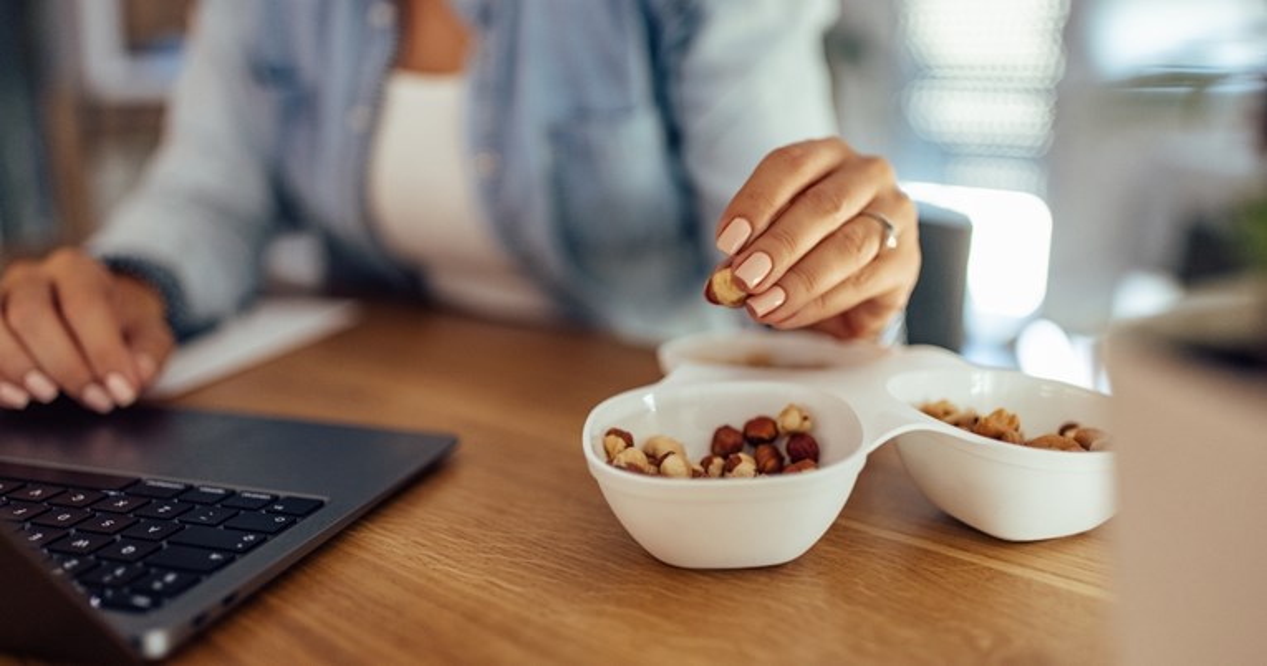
Report the point-to-point distance between the divided snack dish at (847, 431) and point (1059, 516). (in inches) Answer in JSON. Answer: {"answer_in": 3.3}
Estimate the distance between the camera and the divided snack dish at (847, 431). (in inches) Answer in JSON. Answer: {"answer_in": 21.9}
Depth of point (1059, 516) from the viewer, in inches? Answer in JSON. Answer: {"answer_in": 21.7}
Tell which is farther away: point (757, 547) or point (1234, 444). Answer in JSON. Answer: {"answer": "point (757, 547)"}
Checking: how far is point (765, 269) from my camera right now, in inches? Answer in JSON. Answer: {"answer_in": 23.2}
how far is it point (757, 547) to point (765, 269)
(in inches) Answer in JSON. Answer: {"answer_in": 4.6}
